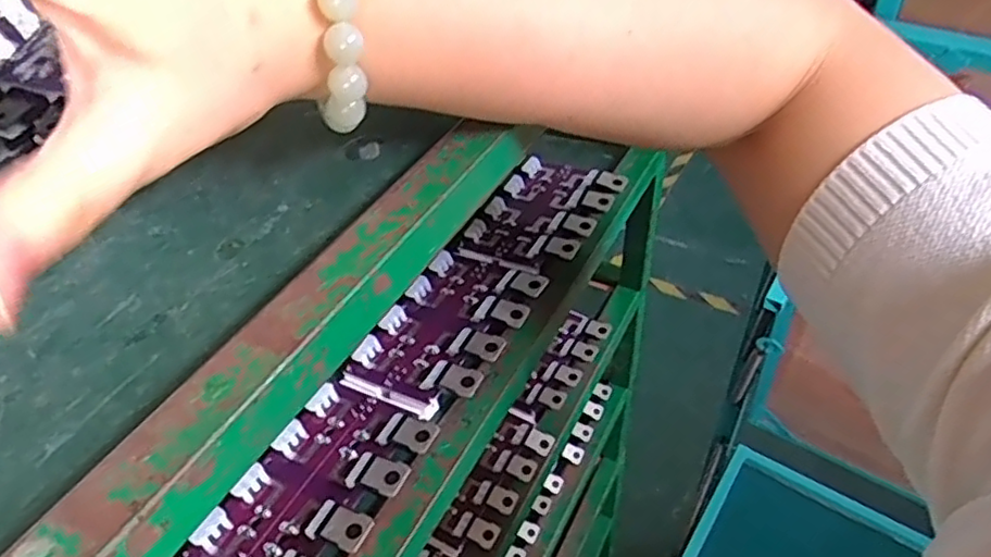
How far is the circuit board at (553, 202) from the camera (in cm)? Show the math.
Endpoints: (460, 247), (628, 180)
True span ≈ 11.3 cm
Span in pixels = √((628 − 460)² + (247 − 180)²) = 181 px
Focal length ≈ 680 px
Depth = focal length × true span ÷ span in pixels = 680 × 11.3 ÷ 181 = 42.5 cm
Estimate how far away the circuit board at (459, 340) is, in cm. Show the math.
Endpoints: (541, 244), (399, 410)
True span ≈ 11.6 cm
Span in pixels = √((541 − 399)² + (410 − 244)²) = 218 px
Depth = focal length × true span ÷ span in pixels = 680 × 11.6 ÷ 218 = 36.2 cm
